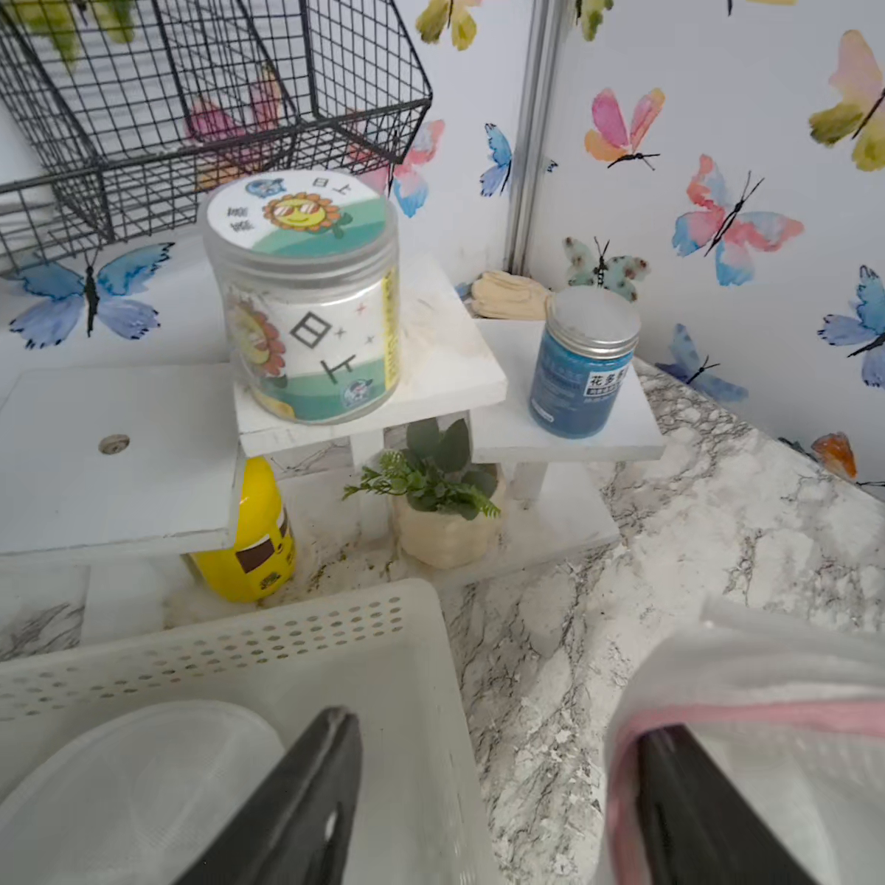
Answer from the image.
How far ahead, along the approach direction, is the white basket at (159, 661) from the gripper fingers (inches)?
6.7 in.
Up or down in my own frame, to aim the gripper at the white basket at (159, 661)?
Down.
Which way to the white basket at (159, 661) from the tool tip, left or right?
Left.
